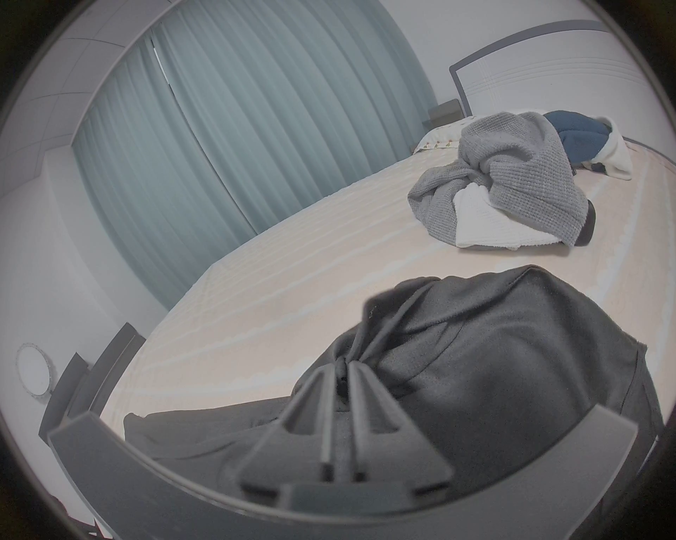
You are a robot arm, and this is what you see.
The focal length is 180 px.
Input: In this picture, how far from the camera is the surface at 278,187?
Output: 1184 mm
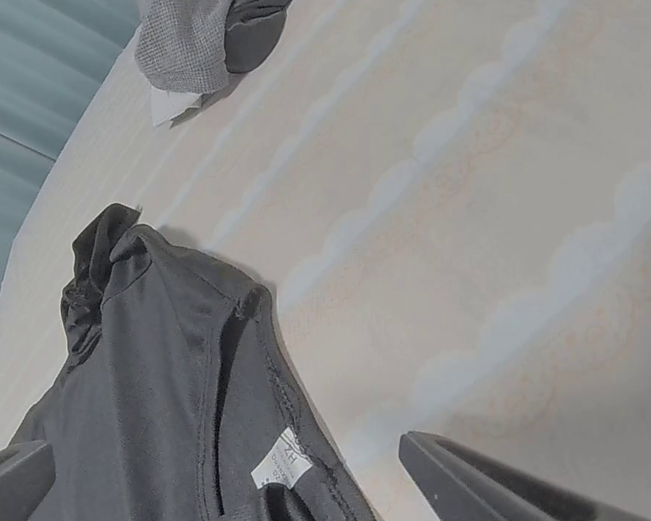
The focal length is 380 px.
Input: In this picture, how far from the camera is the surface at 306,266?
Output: 179 mm
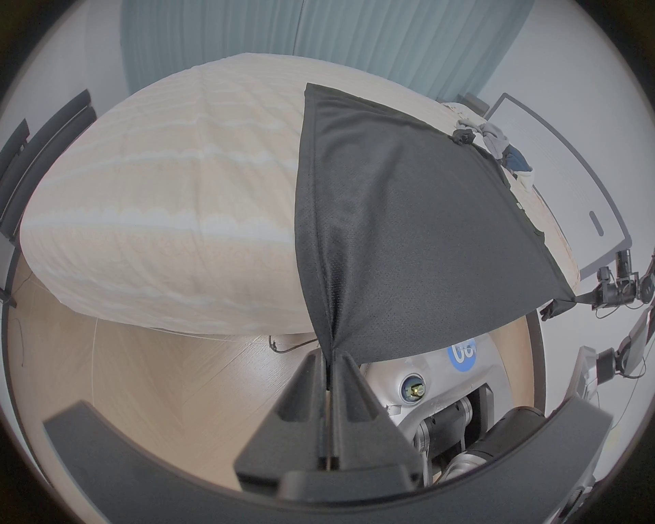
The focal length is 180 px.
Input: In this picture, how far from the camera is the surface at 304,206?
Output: 130 mm
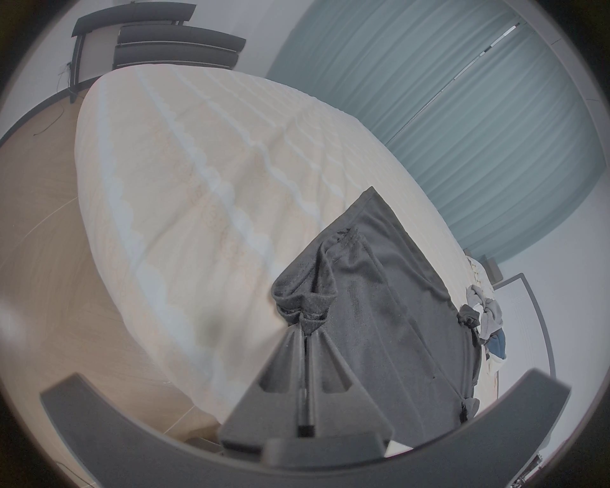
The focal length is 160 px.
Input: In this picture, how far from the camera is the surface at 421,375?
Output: 140 mm
